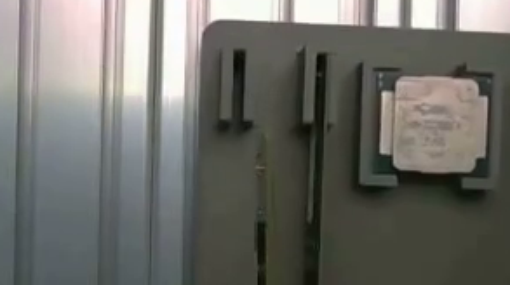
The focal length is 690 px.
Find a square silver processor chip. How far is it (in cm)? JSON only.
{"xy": [441, 112], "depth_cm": 31.0}
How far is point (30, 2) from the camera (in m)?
0.322
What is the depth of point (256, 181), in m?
0.321
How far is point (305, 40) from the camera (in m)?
0.321
